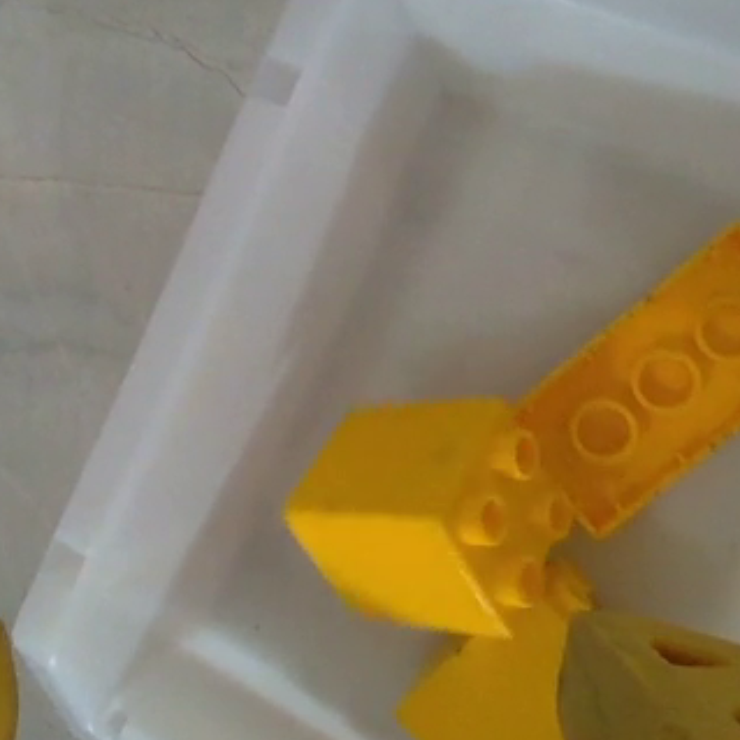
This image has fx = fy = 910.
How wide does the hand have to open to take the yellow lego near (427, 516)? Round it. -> 5 centimeters.
